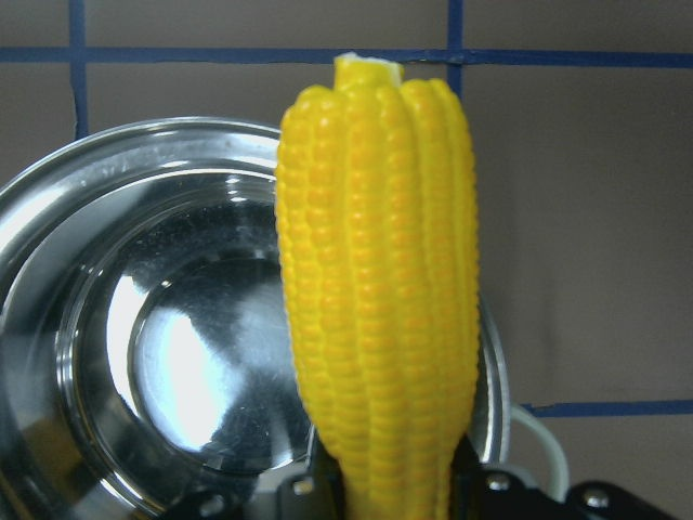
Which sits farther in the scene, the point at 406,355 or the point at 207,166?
the point at 207,166

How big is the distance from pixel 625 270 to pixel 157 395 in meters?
0.315

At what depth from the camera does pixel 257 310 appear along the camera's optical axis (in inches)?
11.89

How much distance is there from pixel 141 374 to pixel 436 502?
0.737 ft

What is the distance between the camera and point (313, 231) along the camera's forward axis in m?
0.114

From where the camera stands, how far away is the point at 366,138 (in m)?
0.109

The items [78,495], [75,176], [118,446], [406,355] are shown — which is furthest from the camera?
[118,446]

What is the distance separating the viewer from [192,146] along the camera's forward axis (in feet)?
0.685

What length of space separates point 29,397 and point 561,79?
1.188 ft

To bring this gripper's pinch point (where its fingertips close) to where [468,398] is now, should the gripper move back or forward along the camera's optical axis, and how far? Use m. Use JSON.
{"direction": "back", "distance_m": 0.033}

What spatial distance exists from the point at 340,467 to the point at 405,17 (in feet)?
0.965

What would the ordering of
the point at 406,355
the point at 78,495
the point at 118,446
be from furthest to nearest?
the point at 118,446 > the point at 78,495 > the point at 406,355

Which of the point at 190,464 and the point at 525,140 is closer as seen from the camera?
the point at 190,464

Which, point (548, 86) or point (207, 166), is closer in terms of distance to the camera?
point (207, 166)

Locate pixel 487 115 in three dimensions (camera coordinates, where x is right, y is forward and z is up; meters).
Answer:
(0.093, 0.333, 0.097)

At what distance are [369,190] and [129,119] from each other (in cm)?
26.8

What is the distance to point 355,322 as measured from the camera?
4.50 inches

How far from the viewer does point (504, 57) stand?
33.1cm

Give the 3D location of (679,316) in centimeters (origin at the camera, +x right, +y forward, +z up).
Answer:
(22.9, 34.7, -3.8)

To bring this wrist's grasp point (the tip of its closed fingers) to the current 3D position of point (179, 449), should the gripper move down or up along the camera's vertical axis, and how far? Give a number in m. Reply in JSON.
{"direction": "down", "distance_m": 0.054}

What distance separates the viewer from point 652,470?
0.350m

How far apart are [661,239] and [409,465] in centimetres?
30.5

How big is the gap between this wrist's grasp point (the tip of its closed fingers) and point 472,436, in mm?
59

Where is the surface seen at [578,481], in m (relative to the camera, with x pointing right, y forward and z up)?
(0.160, 0.348, -0.153)

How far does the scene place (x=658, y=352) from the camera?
34.7cm

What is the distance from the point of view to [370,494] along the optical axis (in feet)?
0.401

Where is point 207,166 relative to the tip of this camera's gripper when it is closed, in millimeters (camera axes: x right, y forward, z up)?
(-73, 56, 99)
